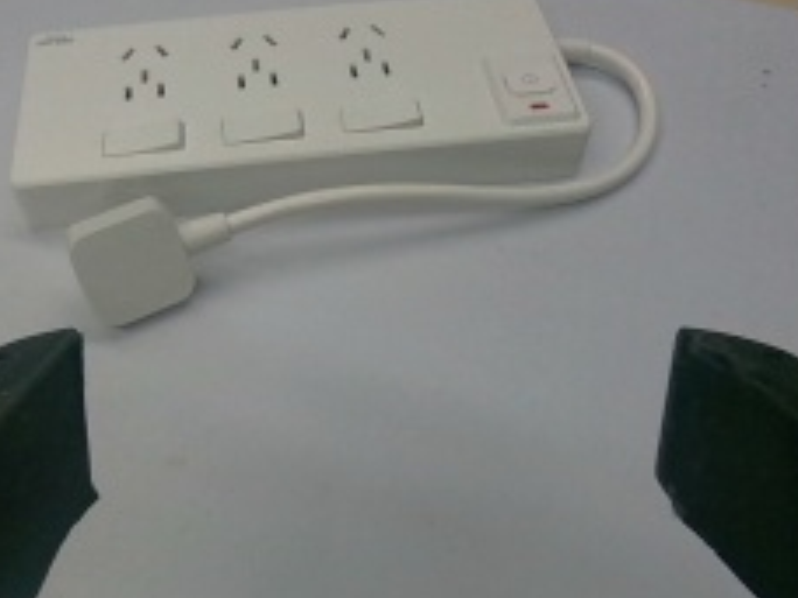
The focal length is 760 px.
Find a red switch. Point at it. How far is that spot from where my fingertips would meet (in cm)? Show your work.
Where the fingertips would meet: pixel (363, 368), depth ≈ 11.2 cm
Red switch: pixel (533, 89), depth ≈ 28.4 cm
Forward = object depth - fingertip depth = 28.4 - 11.2 = 17.2 cm
Right of the fingertips ≈ 7.7 cm
Down from the fingertips ≈ -9.4 cm
Straight-line distance = √(forward² + right² + down²) = √(17.2² + 7.7² + (-9.4)²) = 21.1 cm
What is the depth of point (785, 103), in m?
0.315
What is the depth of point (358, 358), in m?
0.255
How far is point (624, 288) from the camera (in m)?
0.267
